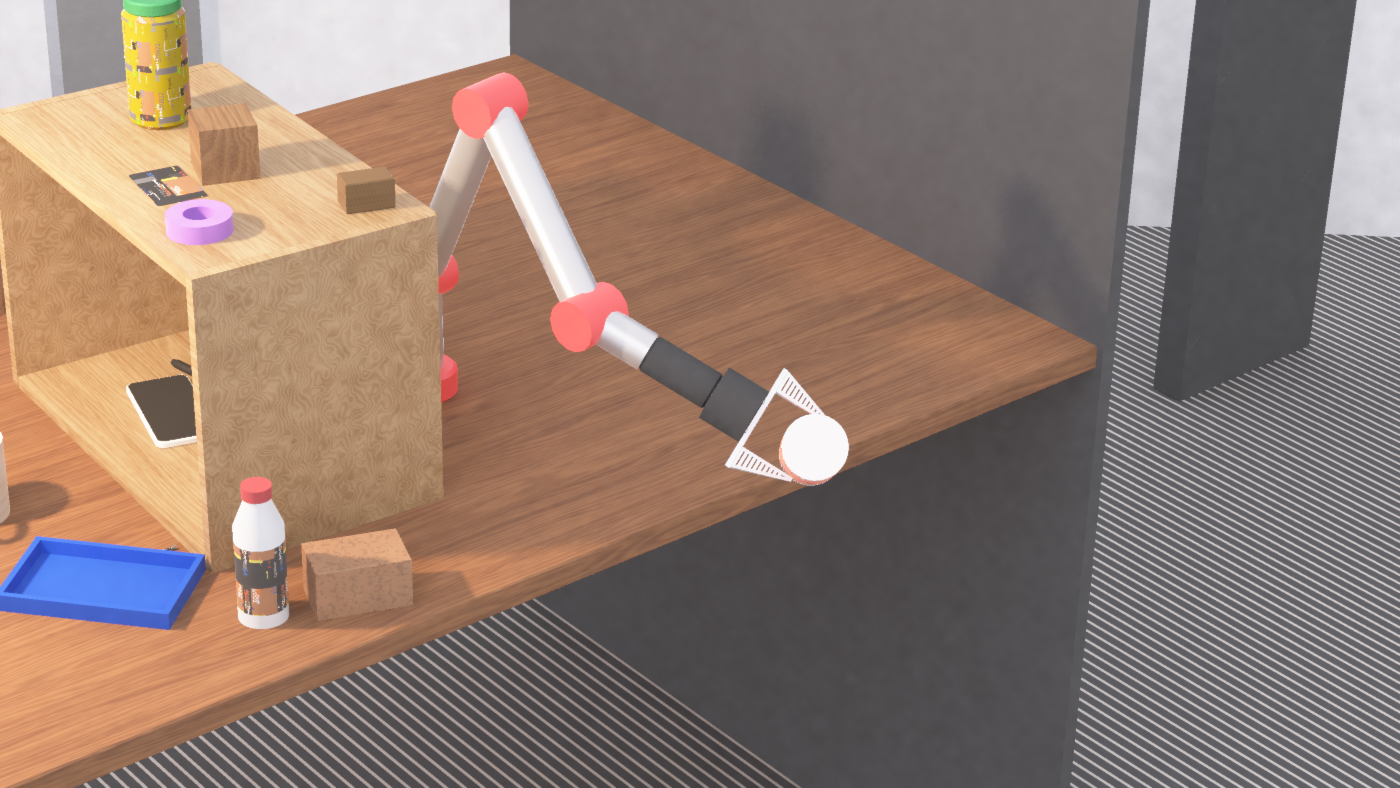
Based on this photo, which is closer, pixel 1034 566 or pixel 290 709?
pixel 1034 566

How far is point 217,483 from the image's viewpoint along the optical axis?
112.92 inches

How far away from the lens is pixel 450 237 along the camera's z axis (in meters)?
3.126

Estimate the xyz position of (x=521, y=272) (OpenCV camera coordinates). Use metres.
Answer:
(-0.219, -0.149, 3.534)

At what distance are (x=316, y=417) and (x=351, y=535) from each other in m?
0.128

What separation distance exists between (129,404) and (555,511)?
1.697 feet

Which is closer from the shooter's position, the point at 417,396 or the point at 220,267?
the point at 220,267

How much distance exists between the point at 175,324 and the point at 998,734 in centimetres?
120.3

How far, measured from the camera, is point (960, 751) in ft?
12.560

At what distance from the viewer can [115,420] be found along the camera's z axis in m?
3.157

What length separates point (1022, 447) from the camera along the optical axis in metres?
3.551

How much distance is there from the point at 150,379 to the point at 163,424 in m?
0.123

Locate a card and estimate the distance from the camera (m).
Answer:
(167, 185), 2.941 m

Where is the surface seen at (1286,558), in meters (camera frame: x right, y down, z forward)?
(0.965, 0.271, 4.731)

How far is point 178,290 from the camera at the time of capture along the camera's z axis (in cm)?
332.0

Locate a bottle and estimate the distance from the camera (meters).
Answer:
(260, 557), 2.783 meters

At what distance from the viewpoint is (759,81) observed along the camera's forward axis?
374.4 cm

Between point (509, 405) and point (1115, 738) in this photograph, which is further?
point (1115, 738)

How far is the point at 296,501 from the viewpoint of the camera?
2.936m
